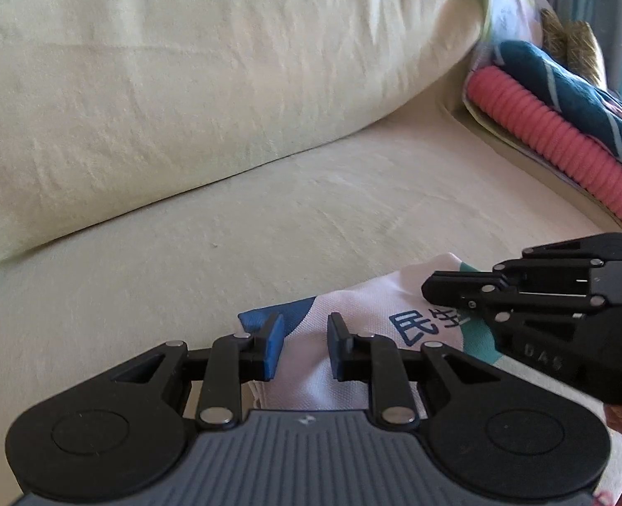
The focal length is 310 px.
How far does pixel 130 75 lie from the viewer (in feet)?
0.575

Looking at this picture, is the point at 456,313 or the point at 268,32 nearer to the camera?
the point at 456,313

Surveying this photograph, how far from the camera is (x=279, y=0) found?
19.9cm

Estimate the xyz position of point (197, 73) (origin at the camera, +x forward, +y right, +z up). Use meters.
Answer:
(0.208, -0.091, 0.144)

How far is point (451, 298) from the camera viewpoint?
14.6 cm

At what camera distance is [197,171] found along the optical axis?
26.6 cm

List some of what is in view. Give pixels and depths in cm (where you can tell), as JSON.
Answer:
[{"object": "shopping bag", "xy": [350, 310]}, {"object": "cream sofa seat", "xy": [226, 248]}, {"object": "large cream back cushion", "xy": [184, 98], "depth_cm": 21.5}, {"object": "dark teal cloth", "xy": [569, 94]}, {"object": "pink ribbed roll", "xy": [553, 144], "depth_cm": 34.5}]

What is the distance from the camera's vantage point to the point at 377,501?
0.127 ft

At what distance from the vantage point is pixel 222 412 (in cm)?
6.2

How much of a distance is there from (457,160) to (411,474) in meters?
0.368

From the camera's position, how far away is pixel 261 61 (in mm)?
233

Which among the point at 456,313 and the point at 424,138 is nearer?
the point at 456,313

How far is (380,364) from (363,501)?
0.048m

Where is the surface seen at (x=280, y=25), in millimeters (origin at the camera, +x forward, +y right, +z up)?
(218, -27, 198)

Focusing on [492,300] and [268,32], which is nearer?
[492,300]

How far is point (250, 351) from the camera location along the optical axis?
0.102 metres

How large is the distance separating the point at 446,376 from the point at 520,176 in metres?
0.380

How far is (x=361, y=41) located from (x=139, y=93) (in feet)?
0.735
